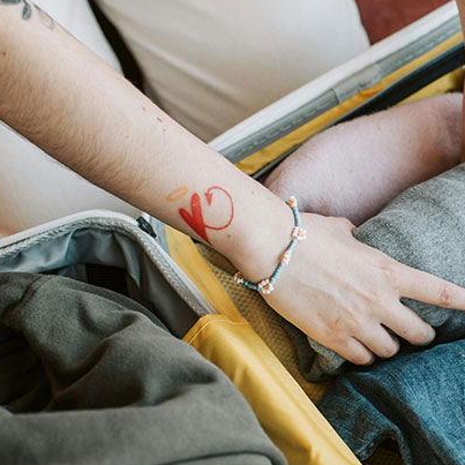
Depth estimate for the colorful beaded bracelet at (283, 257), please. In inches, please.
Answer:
Approx. 35.8 inches.
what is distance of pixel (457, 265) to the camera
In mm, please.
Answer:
Approx. 922 millimeters.
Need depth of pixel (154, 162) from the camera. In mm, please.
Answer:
Approx. 873 millimeters.
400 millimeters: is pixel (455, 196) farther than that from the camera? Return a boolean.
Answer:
True
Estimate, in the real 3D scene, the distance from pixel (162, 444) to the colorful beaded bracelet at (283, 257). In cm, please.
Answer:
Approx. 22.7 centimeters.
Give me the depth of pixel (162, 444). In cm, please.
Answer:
Approx. 71.9 centimeters.
